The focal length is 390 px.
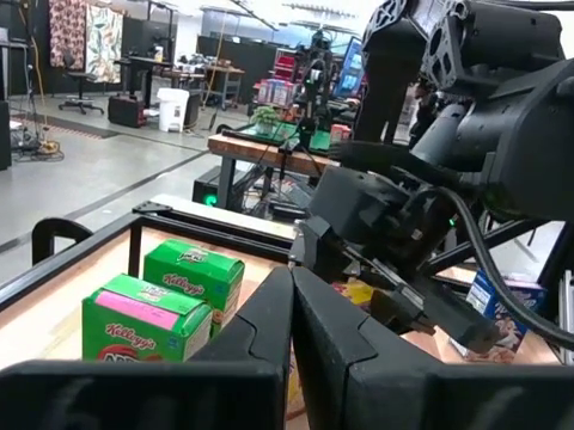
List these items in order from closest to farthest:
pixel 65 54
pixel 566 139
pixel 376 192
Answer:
pixel 566 139 < pixel 376 192 < pixel 65 54

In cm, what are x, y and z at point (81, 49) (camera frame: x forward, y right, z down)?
(416.9, -229.7, -185.7)

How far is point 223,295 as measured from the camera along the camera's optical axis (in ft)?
0.979

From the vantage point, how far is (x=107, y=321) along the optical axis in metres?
0.239

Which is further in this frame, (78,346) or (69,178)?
(69,178)

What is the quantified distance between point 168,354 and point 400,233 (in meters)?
0.164

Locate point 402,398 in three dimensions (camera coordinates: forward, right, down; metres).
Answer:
(0.044, 0.013, 0.021)

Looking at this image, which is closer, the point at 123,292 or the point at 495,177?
the point at 495,177

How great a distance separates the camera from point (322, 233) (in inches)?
11.79

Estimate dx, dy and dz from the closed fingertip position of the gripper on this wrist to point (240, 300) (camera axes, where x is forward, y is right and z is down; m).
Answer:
(0.461, -0.071, 0.107)

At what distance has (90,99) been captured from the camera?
5615 mm

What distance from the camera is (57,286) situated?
51.1 centimetres

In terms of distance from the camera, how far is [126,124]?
17.759 ft

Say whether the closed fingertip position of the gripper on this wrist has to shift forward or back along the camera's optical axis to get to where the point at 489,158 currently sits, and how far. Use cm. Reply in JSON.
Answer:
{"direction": "forward", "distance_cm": 10.3}

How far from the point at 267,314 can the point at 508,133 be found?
18.0 centimetres

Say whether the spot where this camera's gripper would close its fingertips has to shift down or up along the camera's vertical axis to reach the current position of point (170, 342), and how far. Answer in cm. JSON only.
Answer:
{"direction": "down", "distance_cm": 5.8}

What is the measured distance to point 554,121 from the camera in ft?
0.643

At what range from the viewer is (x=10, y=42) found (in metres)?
3.402

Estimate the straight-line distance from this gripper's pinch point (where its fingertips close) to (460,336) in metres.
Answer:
0.154

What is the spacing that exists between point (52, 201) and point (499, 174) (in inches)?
128.07

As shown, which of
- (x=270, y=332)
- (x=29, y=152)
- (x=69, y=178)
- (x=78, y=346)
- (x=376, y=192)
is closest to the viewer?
(x=270, y=332)

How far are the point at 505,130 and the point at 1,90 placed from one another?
4420 mm

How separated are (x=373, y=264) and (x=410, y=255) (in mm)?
26

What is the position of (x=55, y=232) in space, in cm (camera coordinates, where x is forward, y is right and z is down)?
(59.0, -37.0, 2.8)

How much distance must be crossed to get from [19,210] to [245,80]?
321.7 centimetres

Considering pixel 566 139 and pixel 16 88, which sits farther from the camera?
pixel 16 88

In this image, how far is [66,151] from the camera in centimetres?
407.0
